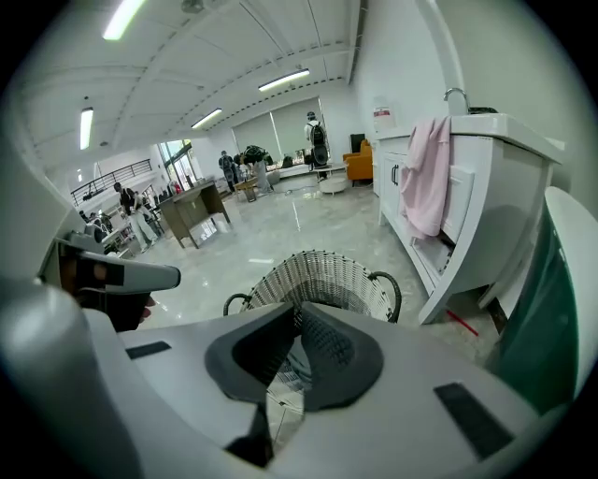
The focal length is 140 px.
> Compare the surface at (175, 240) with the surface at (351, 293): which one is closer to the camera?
The surface at (351, 293).
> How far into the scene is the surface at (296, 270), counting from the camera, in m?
Approx. 0.52 m.
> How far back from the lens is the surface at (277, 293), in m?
Approx. 0.48 m.
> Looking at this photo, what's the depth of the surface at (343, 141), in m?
Approx. 3.77 m.
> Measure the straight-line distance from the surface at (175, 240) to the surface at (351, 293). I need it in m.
Approx. 3.23 m.
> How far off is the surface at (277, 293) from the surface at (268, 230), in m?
Approx. 1.26 m.
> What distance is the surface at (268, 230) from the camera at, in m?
Approx. 1.67 m.
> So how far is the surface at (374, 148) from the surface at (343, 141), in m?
Approx. 2.76 m.
